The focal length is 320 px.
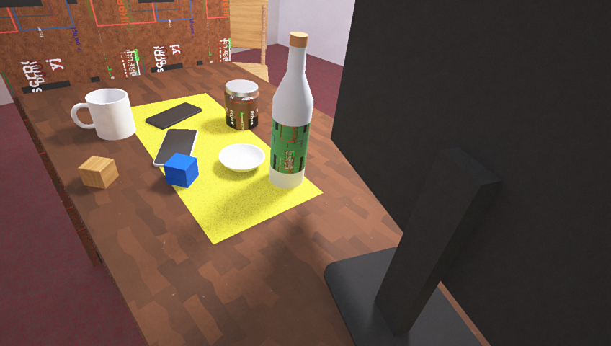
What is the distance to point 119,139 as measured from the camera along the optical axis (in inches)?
29.43

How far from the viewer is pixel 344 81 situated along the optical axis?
0.522 m

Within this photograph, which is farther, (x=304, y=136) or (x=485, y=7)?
(x=304, y=136)

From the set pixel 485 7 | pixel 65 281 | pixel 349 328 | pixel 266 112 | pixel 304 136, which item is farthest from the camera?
pixel 65 281

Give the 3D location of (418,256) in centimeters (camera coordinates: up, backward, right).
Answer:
(-9.6, -36.0, 12.9)

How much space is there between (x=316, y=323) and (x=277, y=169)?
30.5 cm

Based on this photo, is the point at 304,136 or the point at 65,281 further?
the point at 65,281

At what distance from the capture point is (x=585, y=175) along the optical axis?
0.220 metres

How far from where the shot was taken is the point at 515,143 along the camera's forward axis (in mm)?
264

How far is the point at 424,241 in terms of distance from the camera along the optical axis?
0.348 meters

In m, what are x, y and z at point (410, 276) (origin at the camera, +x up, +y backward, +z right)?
(-0.124, -0.380, 0.126)

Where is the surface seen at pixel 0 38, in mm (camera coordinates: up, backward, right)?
(334, -785, -758)

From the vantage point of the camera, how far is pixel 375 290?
0.486 meters

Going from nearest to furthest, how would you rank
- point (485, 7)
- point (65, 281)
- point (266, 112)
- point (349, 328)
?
point (485, 7) → point (349, 328) → point (266, 112) → point (65, 281)

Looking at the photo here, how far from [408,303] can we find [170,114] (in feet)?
2.444

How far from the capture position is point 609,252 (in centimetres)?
21.3

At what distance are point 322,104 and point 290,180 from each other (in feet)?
7.360

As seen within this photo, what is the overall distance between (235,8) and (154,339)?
1.917 metres

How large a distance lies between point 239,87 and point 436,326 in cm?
65.4

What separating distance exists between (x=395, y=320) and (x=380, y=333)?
31 mm

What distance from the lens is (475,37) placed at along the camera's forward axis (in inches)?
11.29

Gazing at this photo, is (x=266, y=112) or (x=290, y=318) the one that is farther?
(x=266, y=112)

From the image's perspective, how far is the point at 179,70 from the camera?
112.2 cm
